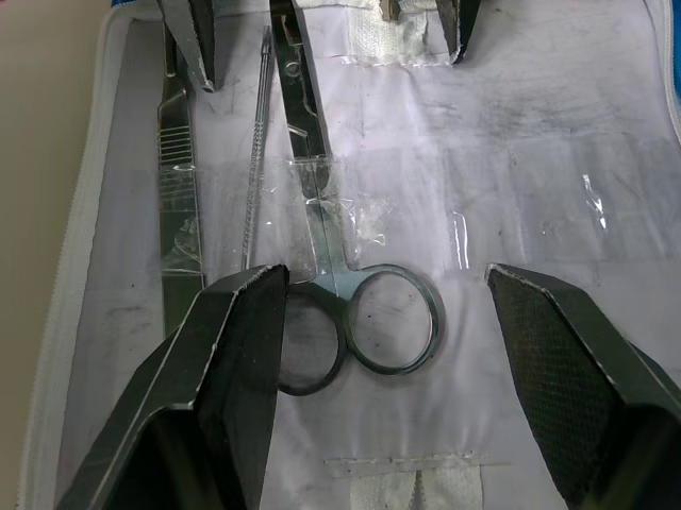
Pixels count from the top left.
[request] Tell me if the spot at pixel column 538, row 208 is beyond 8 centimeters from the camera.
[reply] Yes.
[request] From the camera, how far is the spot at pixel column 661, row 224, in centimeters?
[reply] 10.8 centimeters.
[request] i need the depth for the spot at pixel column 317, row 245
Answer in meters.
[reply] 0.109 meters.
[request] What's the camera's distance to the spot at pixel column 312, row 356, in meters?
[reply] 0.102 meters.
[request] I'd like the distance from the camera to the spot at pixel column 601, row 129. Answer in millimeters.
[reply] 116 millimeters.
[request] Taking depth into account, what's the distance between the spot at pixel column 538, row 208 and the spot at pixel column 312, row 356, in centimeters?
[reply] 7.1 centimeters.
